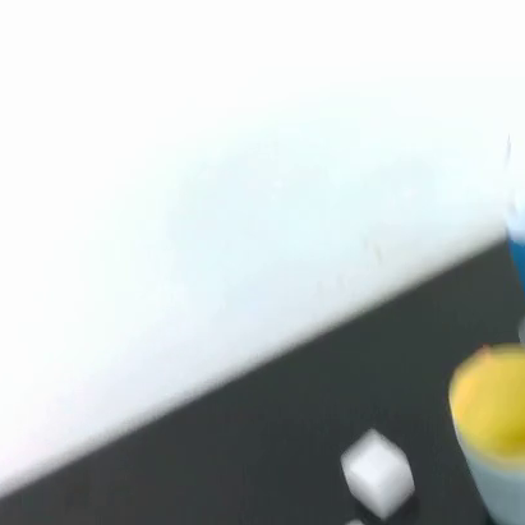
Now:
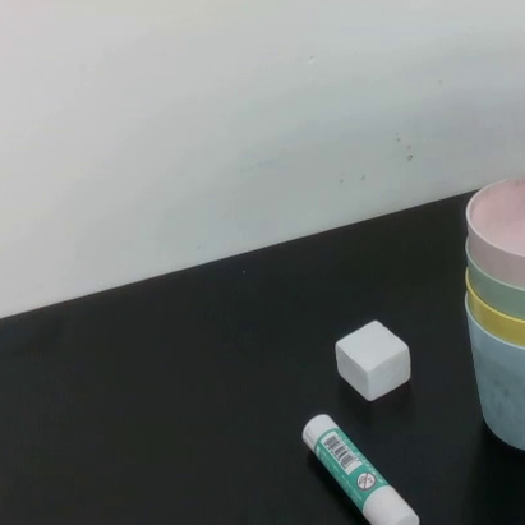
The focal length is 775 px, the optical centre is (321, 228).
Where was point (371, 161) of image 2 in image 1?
[342, 260]
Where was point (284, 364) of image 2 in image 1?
[299, 488]
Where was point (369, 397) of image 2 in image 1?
[382, 516]
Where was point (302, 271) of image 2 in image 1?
[297, 377]
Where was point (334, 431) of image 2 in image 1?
out of view
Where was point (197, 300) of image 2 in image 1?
[206, 426]
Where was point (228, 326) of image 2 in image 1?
[240, 452]
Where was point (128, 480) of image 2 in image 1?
out of view
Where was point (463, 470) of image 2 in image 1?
out of view
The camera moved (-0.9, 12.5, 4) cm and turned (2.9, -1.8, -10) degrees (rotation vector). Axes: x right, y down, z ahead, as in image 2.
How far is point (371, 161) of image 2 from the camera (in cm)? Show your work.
Match in image 1: (342, 260)
Lens distortion: small
Without the rotation = (342, 260) rotated by (-2.9, 1.8, 10) degrees = (357, 305)
Parallax in y = 305 - 161 = 144 px
Pixels from centre = 305 - 228 = 77 px
Depth = (focal length × move down - pixels from centre × move ahead) / parallax = (775 × 12.5 - 77 × 4) / 144 = (9687.5 - 308) / 144 = 9379.5 / 144 = 65.1 cm
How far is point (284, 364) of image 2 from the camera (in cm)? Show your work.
Match in image 1: (299, 488)
Lens distortion: small
Without the rotation = (299, 488) rotated by (-2.9, 1.8, 10) degrees = (274, 526)
Parallax in y = 526 - 364 = 162 px
Pixels from centre = 526 - 228 = 298 px
Depth = (focal length × move down - pixels from centre × move ahead) / parallax = (775 × 12.5 - 298 × 4) / 162 = (9687.5 - 1192) / 162 = 8495.5 / 162 = 52.4 cm
